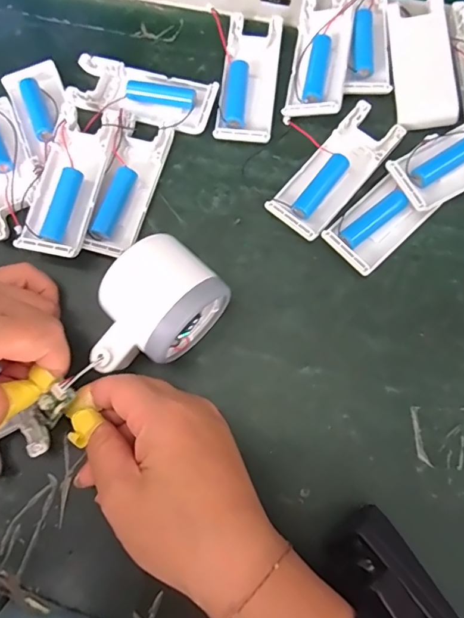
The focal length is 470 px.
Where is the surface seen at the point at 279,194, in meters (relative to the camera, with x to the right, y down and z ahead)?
(0.032, -0.078, 0.316)

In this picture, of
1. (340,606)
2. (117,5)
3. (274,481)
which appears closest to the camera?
(340,606)

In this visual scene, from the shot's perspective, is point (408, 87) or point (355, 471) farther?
point (408, 87)

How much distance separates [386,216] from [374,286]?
0.151 feet

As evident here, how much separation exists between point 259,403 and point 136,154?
190 mm

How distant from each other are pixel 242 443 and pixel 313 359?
6.6 centimetres

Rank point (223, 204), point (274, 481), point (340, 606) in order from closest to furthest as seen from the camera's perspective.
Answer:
point (340, 606), point (274, 481), point (223, 204)

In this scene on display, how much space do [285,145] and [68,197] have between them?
151mm

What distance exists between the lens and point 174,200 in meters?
0.323

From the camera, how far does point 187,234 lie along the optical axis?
321mm

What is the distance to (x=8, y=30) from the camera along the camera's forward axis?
0.356m

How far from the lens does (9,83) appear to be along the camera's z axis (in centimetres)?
33.2

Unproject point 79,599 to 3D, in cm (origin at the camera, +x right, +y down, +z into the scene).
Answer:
(-8.3, 15.8, 26.9)

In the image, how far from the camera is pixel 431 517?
272 millimetres

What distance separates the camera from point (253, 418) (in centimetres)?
28.9

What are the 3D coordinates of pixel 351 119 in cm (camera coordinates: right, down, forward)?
(8.3, -13.2, 32.2)

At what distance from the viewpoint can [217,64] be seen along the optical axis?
341 millimetres

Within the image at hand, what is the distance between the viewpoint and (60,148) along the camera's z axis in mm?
314

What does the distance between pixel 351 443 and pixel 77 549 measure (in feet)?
0.547

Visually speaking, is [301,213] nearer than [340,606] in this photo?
No

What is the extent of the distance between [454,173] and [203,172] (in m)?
0.167

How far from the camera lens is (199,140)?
33.1 centimetres
